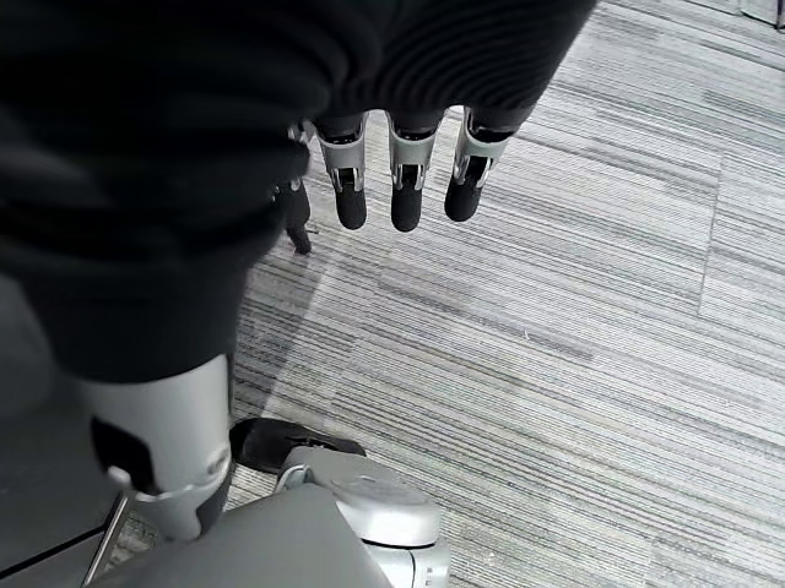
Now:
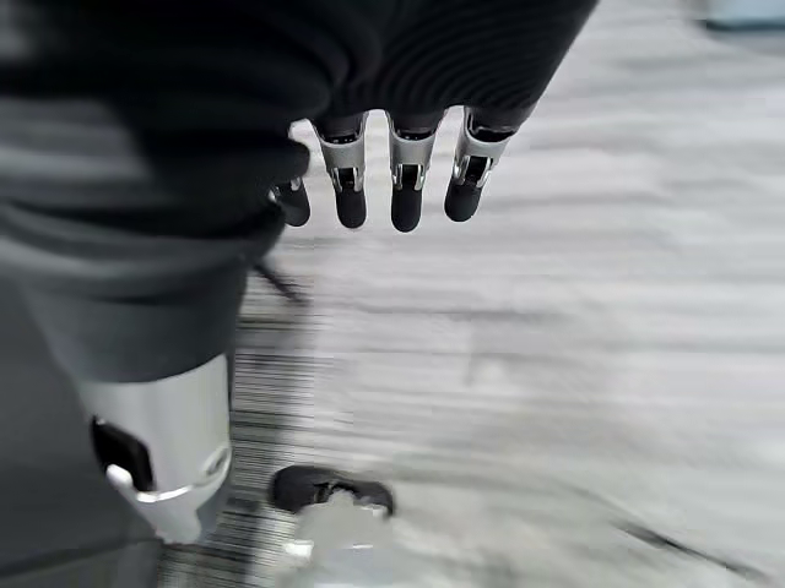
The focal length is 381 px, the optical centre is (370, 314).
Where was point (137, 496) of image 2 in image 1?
on the gripper
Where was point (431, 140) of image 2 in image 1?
on the gripper
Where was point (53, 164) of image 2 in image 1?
on the gripper
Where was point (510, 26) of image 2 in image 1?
on the gripper
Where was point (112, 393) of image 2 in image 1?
on the gripper
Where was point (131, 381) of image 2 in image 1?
on the gripper
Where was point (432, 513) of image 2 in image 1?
hidden
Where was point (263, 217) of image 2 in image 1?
on the gripper
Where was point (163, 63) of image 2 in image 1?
on the gripper
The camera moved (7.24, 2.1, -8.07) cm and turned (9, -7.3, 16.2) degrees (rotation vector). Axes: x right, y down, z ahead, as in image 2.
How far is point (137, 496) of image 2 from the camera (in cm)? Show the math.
Same point in image 1: it moves with the camera, so can't triangulate
Depth ≈ 8.2 cm
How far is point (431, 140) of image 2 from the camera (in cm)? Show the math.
Same point in image 1: it moves with the camera, so can't triangulate
Depth ≈ 13.3 cm
